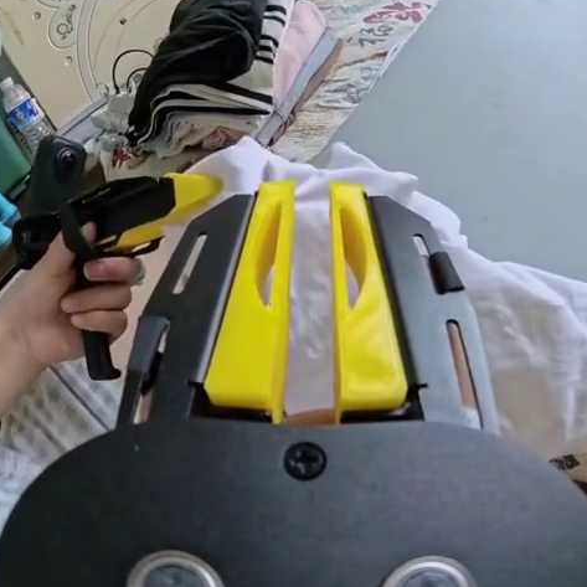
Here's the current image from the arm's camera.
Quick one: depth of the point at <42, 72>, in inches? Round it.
around 36 inches
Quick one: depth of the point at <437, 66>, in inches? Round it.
around 21 inches
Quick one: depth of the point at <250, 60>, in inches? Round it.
around 18 inches
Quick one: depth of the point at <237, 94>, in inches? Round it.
around 19 inches
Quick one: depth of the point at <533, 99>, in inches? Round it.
around 16 inches
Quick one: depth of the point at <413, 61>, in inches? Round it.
around 23 inches
